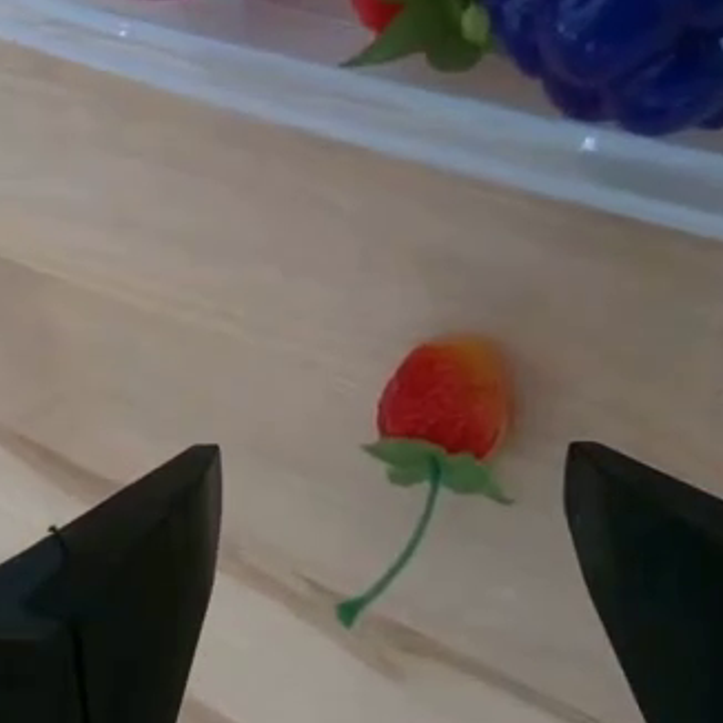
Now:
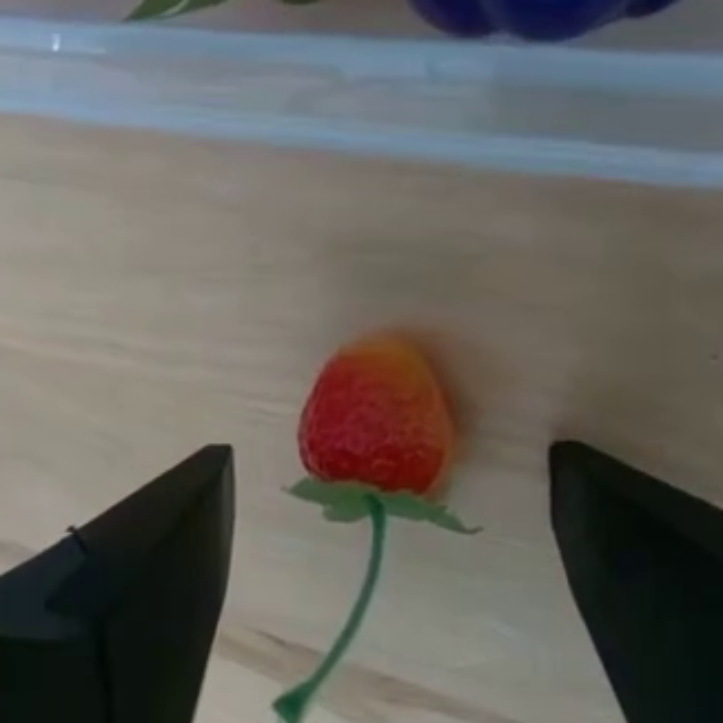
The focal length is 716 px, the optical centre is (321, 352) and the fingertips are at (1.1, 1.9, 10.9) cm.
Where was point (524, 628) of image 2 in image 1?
[538, 597]
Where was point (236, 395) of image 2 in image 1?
[321, 369]
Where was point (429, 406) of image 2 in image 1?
[494, 394]
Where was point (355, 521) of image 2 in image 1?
[411, 486]
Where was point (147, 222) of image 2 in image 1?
[274, 218]
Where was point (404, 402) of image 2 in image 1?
[476, 387]
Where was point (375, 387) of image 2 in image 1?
[453, 372]
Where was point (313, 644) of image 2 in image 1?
[348, 591]
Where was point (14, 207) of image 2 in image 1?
[159, 187]
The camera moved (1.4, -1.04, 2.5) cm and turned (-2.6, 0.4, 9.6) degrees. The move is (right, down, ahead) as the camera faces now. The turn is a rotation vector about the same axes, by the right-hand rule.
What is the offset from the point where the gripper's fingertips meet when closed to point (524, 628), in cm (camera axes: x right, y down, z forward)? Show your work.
In image 1: (538, 597)
Lens distortion: small
With the camera's turn undone = (538, 597) rotated by (2.6, -0.4, -9.6) degrees = (564, 523)
Parallax in y = 523 - 628 = -105 px
Pixels from centre = 523 - 352 = 171 px
Depth = (focal length · move down - pixels from centre · move ahead) / parallax = (716 · (-1.04) - 171 · 2.5) / (-105) = (-744.64 - 427.5) / (-105) = -1172.14 / (-105) = 11.2 cm
Right of the camera = (x - centre x) · depth / focal length = (524 - 321) · 11.2 / 716 = 3.2 cm
Down from the camera = (y - centre y) · depth / focal length = (628 - 352) · 11.2 / 716 = 4.3 cm
From the fingertips = (right, down, depth) - fingertips = (3.2, 4.3, 11.2) - (1.1, 1.9, 10.9) = (2.1, 2.4, 0.3) cm
Would the fingertips close on that exact spot? no
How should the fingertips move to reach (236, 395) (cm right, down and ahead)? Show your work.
In image 1: (321, 369)
Lens distortion: small
With the camera's turn undone = (321, 369) rotated by (2.6, -0.4, -9.6) degrees = (316, 337)
Parallax in x = 316 - 236 = 80 px
Pixels from centre = 316 - 321 = -5 px
Depth = (focal length · move right - pixels from centre · move ahead) / parallax = (716 · 1.4 - (-5) · 2.5) / 80 = (1002.4 - (-12.5)) / 80 = 1014.9 / 80 = 12.7 cm
Right of the camera = (x - centre x) · depth / focal length = (236 - 321) · 12.7 / 716 = -1.5 cm
Down from the camera = (y - centre y) · depth / focal length = (395 - 352) · 12.7 / 716 = 0.8 cm
From the fingertips = (right, down, depth) - fingertips = (-1.5, 0.8, 12.7) - (1.1, 1.9, 10.9) = (-2.6, -1.1, 1.8) cm
Would the fingertips close on that exact spot? no
